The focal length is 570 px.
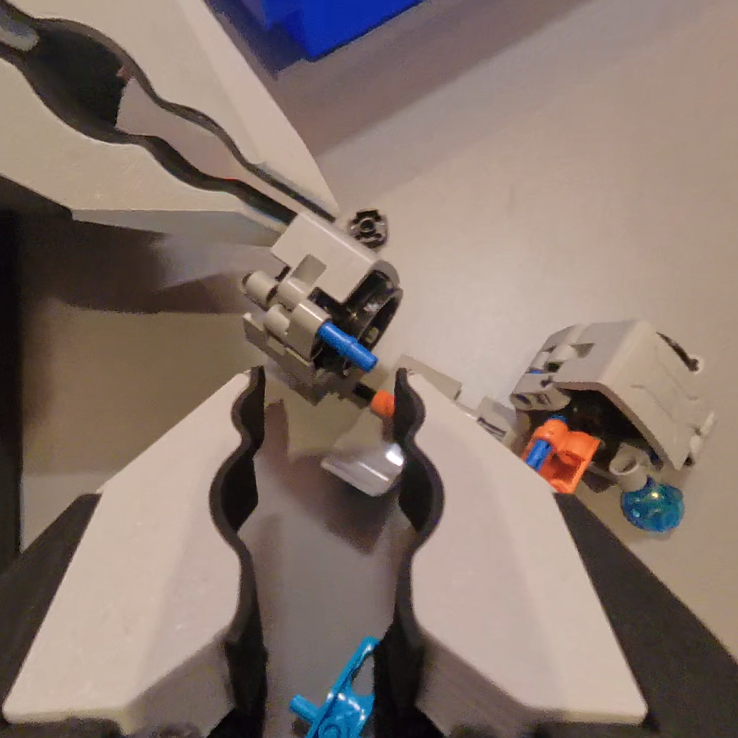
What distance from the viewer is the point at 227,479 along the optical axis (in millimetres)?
95

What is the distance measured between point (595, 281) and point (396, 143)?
3.92 inches

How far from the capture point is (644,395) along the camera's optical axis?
0.15 m

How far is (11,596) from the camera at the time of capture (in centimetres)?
6.9

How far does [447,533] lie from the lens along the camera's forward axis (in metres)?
0.09

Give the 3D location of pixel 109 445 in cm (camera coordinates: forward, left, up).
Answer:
(20.2, 9.5, -2.9)

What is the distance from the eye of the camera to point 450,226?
0.23m

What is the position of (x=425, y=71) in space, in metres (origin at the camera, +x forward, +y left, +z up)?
(0.266, -0.023, 0.126)

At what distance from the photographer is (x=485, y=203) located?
0.23 metres

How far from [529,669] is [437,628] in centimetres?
1.1

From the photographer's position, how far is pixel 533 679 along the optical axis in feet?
0.21

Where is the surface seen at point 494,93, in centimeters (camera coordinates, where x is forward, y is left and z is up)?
(25.5, -5.0, 11.1)

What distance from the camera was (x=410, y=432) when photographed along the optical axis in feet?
0.41

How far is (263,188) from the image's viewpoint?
0.25 m
